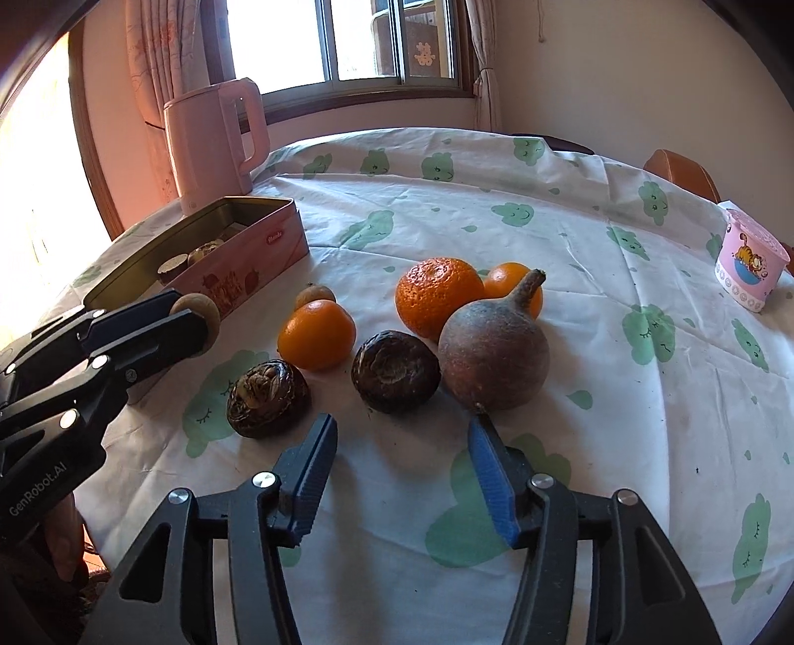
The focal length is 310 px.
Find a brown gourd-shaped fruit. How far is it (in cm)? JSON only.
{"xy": [495, 359], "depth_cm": 10.6}
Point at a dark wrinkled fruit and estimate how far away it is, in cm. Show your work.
Location: (395, 372)
Edges: (359, 394), (430, 350)
Apparent size = sqrt((430 - 359)**2 + (394 - 350)**2) = 84 px
Actual size ~ 3.4 cm
Depth = focal length * actual size / apparent size = 310 * 3.4 / 84 = 12.5 cm
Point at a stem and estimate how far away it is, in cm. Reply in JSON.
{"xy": [525, 290], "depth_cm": 11.5}
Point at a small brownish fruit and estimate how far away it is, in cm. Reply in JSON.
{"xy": [315, 292], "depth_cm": 16.8}
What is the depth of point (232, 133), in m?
0.34
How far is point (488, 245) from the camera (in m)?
0.23
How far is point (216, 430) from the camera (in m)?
0.13
